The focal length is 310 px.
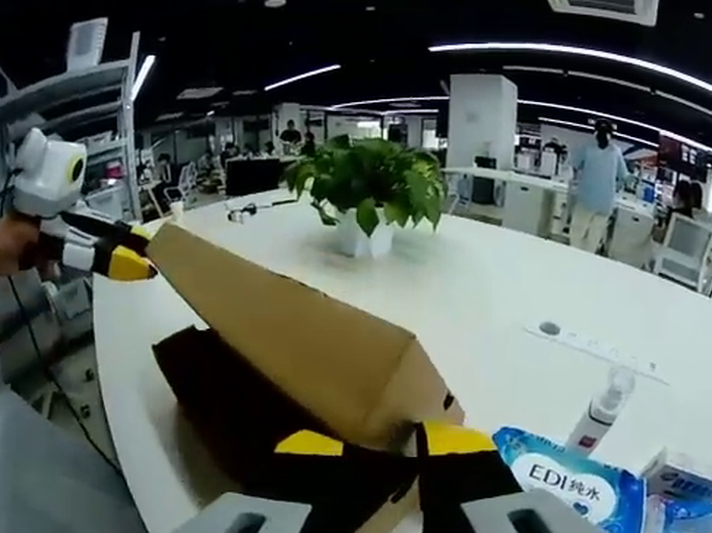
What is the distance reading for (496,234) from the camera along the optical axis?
0.923 metres

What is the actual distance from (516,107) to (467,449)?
649.7cm

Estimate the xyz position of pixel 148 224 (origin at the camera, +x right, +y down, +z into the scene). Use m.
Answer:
(-1.052, -0.230, 1.293)

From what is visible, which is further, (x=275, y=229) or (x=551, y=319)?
(x=275, y=229)

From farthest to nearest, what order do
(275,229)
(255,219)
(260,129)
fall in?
1. (260,129)
2. (255,219)
3. (275,229)

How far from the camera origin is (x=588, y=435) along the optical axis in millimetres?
186

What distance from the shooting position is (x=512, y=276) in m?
0.631

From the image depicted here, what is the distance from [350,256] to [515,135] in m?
5.747

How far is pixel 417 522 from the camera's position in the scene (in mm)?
190

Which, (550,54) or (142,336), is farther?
(550,54)

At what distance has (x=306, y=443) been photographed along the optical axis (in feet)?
0.273

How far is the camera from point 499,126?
462.7 cm

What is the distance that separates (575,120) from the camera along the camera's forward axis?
460.1cm

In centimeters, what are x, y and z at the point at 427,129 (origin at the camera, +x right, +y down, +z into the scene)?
(139.2, -281.9, 570.9)

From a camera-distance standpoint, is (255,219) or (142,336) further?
(255,219)

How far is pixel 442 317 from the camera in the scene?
0.492 m

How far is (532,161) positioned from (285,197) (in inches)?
193.26

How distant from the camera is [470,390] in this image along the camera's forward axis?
33.6cm

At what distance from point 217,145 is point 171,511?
707.4 centimetres

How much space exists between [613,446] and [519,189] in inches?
119.68

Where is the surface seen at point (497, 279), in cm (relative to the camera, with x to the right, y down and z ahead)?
(30.8, 2.6, 62.1)

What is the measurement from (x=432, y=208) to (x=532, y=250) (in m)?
0.376

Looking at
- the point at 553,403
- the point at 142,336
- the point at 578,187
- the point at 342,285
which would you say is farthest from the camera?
the point at 578,187
